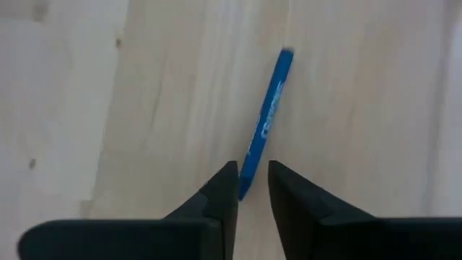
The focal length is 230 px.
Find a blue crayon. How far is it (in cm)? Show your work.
Pixel: (265, 120)
Edges: (239, 198), (288, 48)
Span in pixels = √((288 - 239)² + (198 - 48)²) = 158 px
Physical span ≈ 8.7 cm
Distance from the camera = focal length · physical span / span in pixels = 230 · 8.7 / 158 = 12.7 cm
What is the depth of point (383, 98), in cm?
13.1
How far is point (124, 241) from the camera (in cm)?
3.6
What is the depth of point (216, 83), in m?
0.131
